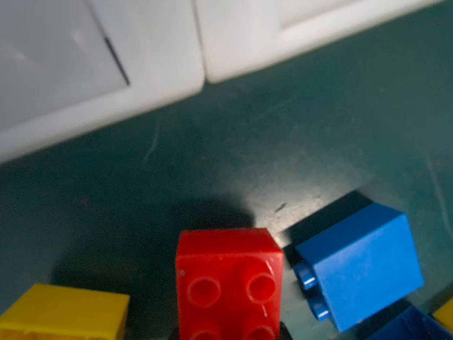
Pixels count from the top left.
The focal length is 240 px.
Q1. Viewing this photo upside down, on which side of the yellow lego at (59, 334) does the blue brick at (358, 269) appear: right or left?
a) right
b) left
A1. b

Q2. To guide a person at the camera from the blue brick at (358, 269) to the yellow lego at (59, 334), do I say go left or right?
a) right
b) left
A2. b

